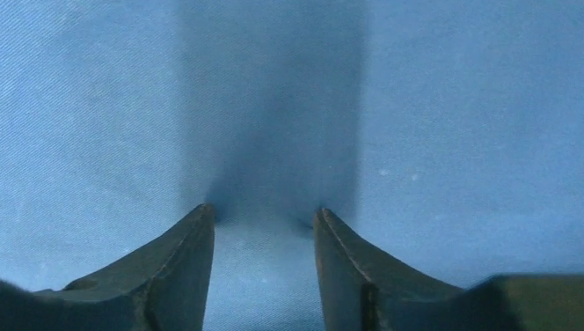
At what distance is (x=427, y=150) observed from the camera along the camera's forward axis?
0.455 feet

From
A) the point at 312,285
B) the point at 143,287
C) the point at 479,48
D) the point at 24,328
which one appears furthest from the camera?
the point at 312,285

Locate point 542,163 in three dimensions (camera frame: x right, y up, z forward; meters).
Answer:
(0.090, 0.001, 0.141)

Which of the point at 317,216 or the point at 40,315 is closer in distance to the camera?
the point at 40,315

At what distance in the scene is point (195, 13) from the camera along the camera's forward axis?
0.117m

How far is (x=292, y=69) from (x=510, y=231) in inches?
4.23

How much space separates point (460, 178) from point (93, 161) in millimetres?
136

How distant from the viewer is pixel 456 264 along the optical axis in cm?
16.0

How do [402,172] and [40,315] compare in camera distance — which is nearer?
[40,315]

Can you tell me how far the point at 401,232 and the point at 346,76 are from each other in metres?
0.067

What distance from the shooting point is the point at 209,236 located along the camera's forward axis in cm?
11.6

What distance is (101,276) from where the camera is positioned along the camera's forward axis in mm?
77

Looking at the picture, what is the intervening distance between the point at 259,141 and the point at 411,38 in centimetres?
6.0

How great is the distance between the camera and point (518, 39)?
0.405 ft

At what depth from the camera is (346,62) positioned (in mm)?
125

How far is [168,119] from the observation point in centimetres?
13.1

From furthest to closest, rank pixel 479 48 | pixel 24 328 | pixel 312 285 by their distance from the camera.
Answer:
pixel 312 285
pixel 479 48
pixel 24 328

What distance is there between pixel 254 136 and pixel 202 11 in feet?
0.143

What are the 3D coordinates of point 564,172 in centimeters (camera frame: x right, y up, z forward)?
(9.9, -0.2, 14.3)

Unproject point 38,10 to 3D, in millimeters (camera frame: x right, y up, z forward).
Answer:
(-80, 49, 115)

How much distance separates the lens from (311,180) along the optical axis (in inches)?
5.60

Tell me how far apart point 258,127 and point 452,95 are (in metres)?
0.066
